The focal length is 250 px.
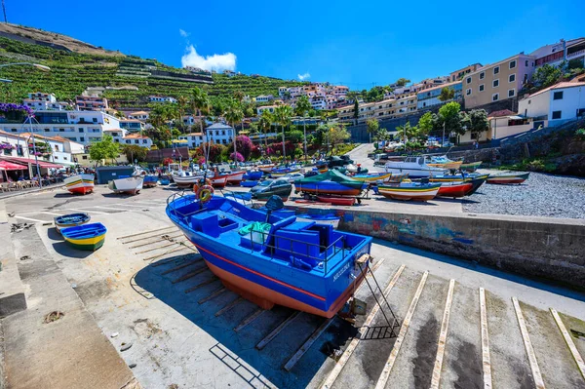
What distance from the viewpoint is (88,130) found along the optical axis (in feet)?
182

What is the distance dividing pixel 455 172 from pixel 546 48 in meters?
64.3

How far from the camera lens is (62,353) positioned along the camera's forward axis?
389 cm

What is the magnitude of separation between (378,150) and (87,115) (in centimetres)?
6527

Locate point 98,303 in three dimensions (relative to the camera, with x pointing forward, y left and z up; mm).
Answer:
(6535, 5112, -2885)

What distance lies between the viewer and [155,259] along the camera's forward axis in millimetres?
8945

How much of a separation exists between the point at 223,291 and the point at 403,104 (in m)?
79.5

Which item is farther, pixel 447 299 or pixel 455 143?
pixel 455 143

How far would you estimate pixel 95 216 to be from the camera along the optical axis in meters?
14.4

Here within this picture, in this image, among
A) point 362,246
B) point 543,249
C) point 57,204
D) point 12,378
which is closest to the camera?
point 12,378

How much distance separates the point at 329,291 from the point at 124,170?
111ft

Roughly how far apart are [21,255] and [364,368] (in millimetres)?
11199

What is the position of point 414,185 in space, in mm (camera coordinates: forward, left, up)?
(15688, -7759, 556)

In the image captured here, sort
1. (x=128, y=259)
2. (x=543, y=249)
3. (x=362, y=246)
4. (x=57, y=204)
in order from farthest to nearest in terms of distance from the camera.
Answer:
(x=57, y=204) → (x=128, y=259) → (x=543, y=249) → (x=362, y=246)

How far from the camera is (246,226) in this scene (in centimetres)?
786

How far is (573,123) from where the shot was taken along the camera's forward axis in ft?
85.7

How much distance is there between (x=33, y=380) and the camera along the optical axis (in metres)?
3.46

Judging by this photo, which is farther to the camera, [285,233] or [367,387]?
[285,233]

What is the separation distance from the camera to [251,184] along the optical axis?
1059 inches

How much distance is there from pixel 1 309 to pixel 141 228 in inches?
296

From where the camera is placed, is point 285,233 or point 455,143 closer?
point 285,233

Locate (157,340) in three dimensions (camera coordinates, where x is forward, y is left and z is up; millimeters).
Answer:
(5301, 2893, -3134)

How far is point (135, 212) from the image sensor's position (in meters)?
15.5
